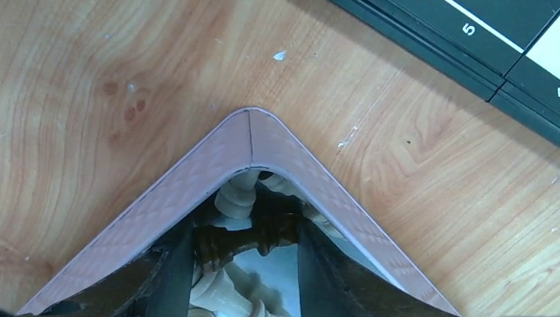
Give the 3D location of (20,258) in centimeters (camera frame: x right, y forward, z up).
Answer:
(-11.1, 16.8, -4.3)

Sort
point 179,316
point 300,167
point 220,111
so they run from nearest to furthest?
point 179,316 < point 300,167 < point 220,111

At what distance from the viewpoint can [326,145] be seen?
155 mm

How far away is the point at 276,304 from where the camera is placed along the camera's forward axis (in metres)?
0.167

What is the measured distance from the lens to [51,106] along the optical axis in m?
0.140

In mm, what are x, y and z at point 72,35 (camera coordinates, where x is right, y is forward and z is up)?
(-67, 130, 40)

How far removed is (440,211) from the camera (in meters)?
0.173

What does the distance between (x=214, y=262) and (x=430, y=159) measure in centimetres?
8.9

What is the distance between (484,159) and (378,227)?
0.047 metres

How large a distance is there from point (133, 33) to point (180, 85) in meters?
0.022

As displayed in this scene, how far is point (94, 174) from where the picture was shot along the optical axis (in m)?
0.153

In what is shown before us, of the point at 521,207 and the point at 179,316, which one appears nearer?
the point at 179,316

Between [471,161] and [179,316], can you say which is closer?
[179,316]

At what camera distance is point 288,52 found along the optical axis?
13.9 centimetres

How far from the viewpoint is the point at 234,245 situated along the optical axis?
13.6 centimetres

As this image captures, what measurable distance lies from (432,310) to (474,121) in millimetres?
99

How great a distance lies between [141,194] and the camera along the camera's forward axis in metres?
0.158

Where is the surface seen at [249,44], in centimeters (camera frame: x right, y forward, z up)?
(-1.0, 13.7, 3.7)

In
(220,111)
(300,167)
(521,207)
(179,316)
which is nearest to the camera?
(179,316)

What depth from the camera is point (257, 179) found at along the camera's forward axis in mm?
142

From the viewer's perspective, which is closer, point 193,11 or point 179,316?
point 179,316

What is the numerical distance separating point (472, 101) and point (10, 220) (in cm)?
18.3

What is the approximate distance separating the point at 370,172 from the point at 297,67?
0.050m
